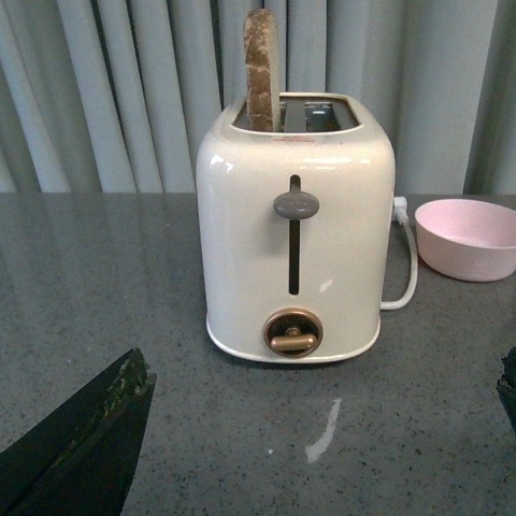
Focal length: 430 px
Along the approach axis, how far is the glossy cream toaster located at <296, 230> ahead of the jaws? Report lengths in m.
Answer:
Approximately 0.139 meters.
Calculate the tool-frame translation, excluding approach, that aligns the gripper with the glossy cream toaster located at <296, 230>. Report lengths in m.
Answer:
0.001 meters to the right, then 0.034 meters down.
